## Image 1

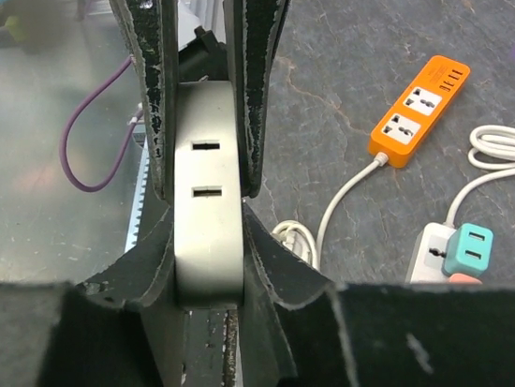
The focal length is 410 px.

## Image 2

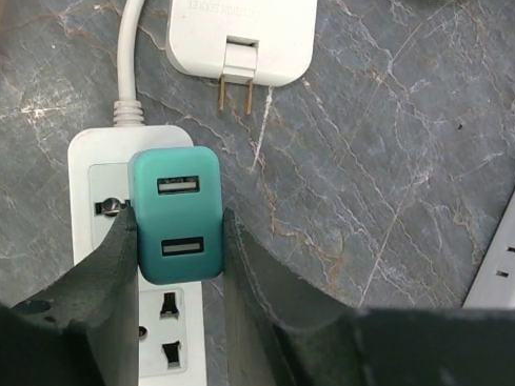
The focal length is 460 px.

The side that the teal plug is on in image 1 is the right.
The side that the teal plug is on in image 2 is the left.
